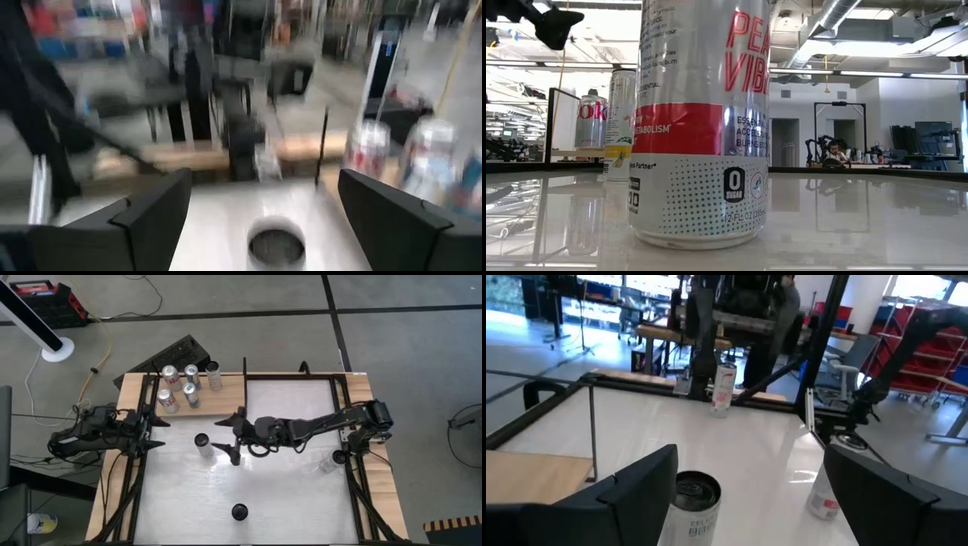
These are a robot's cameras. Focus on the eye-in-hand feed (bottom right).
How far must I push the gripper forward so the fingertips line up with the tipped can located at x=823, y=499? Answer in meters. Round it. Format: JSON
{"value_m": 0.26}
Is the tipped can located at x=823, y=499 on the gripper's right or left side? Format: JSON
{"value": "right"}
